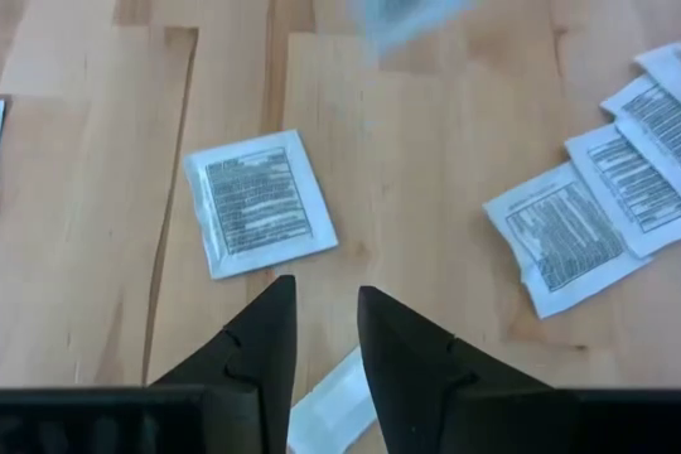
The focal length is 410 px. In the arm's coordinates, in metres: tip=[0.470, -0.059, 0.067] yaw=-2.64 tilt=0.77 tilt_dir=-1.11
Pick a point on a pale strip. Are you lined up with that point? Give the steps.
Pale strip: at (325, 406)
Spot straight below the gripper: (311, 333)
Gap right in the picture ≈ 0.004 m
Gap up in the picture ≈ -0.025 m
Picture right, in the arm's axes = (cos(yaw), sin(yaw)) = (cos(-2.64), sin(-2.64)) = (-0.877, -0.481)
Picture up, in the arm's axes = (-sin(yaw), cos(yaw)) = (0.481, -0.877)
Move = gap right × picture right + gap up × picture up = 0.004 × (-0.877, -0.481) + (-0.025) × (0.481, -0.877) = (-0.016, 0.020) m
Target = tip + move = (0.470, -0.059) + (-0.016, 0.020) = (0.454, -0.039) m
Length of the move = √((-0.016)² + 0.020²) = 0.026 m
Lined up (within 0.02 m)? 0.026 ≥ 0.02, so no
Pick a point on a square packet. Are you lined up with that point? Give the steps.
Square packet: at (257, 201)
Spot straight below the gripper: (311, 333)
Gap right in the picture ≈ -0.021 m
Gap up in the picture ≈ 0.053 m
Picture right, in the arm's axes = (cos(yaw), sin(yaw)) = (cos(-2.64), sin(-2.64)) = (-0.877, -0.481)
Picture up, in the arm's axes = (-sin(yaw), cos(yaw)) = (0.481, -0.877)
Move = gap right × picture right + gap up × picture up = -0.021 × (-0.877, -0.481) + 0.053 × (0.481, -0.877) = (0.044, -0.036) m
Target = tip + move = (0.470, -0.059) + (0.044, -0.036) = (0.514, -0.095) m
Length of the move = √(0.044² + (-0.036)²) = 0.057 m
Lined up (within 0.02 m)? 0.057 ≥ 0.02, so no
